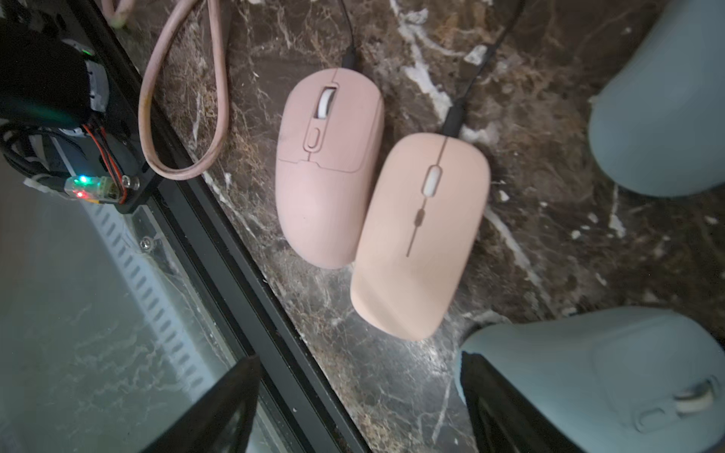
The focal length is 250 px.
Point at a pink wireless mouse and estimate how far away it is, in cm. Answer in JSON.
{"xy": [330, 129], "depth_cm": 13.1}
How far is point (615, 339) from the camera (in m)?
0.107
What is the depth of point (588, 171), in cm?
12.6
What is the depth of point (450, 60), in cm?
14.0
